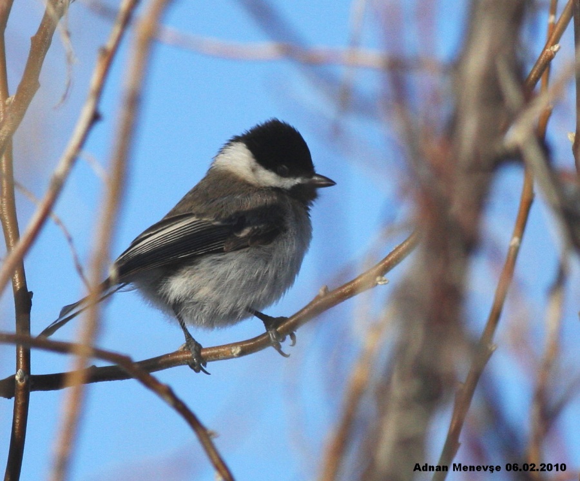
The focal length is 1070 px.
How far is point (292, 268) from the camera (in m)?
0.379
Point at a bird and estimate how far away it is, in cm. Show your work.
Pixel: (225, 239)
Edge pixels: (47, 337), (310, 154)
Size in pixels = √((310 − 47)² + (337 − 154)²) = 320 px
Physical size ≈ 11.3 cm
Distance = focal length × physical size / size in pixels = 1070 × 11.3 / 320 = 37.8 cm
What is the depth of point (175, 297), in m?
0.368
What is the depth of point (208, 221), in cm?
38.2
